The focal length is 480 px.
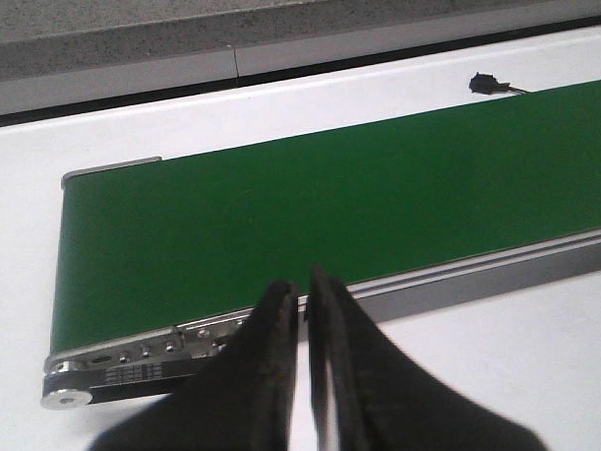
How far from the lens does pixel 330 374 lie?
0.09 meters

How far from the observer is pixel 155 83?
542mm

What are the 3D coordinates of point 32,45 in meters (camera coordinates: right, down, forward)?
(-0.259, -0.174, 0.464)

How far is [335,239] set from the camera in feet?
1.15

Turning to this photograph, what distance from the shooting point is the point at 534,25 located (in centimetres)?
61.8

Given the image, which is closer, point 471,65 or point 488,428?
point 488,428

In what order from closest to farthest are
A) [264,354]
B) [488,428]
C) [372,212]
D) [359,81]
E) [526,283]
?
[488,428]
[264,354]
[372,212]
[526,283]
[359,81]

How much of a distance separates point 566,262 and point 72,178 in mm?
392

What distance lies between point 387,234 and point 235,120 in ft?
0.83

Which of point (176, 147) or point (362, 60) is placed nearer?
point (176, 147)

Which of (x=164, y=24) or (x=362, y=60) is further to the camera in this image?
(x=362, y=60)

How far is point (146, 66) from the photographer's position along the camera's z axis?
20.43 inches

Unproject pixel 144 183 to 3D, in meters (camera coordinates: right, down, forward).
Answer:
(-0.125, -0.033, 0.385)

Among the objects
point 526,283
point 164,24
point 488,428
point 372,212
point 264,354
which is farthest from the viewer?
point 164,24

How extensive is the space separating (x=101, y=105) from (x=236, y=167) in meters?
0.25

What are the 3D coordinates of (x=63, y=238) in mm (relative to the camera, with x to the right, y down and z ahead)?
(-173, 9, 356)

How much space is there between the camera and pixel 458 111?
0.43 metres

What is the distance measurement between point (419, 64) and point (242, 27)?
0.22 m

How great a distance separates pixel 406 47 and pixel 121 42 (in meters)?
0.34

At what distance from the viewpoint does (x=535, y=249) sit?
348mm

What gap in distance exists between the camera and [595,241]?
359 mm

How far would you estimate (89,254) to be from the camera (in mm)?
346

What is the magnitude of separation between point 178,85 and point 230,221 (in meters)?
0.26
